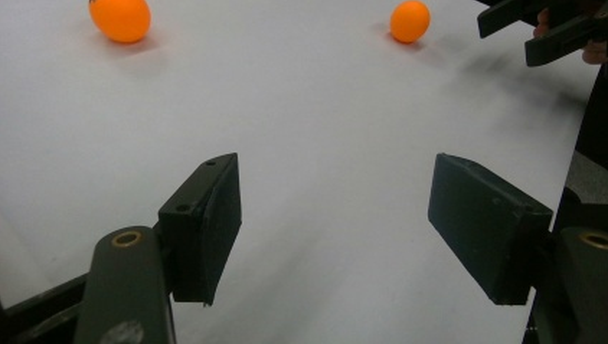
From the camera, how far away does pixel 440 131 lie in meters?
0.252

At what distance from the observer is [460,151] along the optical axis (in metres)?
0.241

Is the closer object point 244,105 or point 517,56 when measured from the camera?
point 244,105

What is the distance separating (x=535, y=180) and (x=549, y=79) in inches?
7.22

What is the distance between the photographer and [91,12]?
8.65 inches

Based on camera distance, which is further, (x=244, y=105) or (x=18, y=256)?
(x=244, y=105)

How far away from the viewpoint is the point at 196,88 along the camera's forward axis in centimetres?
22.6

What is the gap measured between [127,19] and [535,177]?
1.070 ft

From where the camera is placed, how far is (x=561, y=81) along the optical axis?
13.79 inches

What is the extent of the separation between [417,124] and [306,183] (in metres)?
0.117

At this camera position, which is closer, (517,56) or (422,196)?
(422,196)

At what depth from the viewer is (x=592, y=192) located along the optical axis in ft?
3.341

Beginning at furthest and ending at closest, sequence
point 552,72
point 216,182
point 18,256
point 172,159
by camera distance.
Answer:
point 552,72
point 172,159
point 18,256
point 216,182

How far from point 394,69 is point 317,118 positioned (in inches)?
4.58

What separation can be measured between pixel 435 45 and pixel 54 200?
1.203 feet

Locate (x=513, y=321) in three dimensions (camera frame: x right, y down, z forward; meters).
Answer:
(0.110, 0.079, 0.163)

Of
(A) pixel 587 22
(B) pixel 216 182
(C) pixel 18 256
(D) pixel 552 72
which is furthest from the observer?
(D) pixel 552 72

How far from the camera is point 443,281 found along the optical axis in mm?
169

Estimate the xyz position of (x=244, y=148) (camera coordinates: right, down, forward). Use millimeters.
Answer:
(-38, -15, 200)

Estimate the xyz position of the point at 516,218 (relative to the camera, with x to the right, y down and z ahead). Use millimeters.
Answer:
(48, 10, 70)

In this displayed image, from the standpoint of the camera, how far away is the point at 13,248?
139 millimetres

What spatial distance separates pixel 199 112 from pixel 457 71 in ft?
0.859

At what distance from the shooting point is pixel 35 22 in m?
0.238
